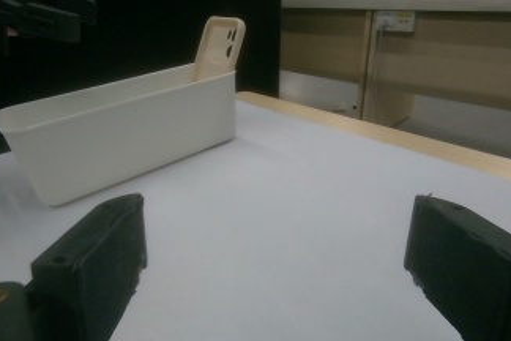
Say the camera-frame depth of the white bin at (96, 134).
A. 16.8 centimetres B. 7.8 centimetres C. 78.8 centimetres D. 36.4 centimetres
D
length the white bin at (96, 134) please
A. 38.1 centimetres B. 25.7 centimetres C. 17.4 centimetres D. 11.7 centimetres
B
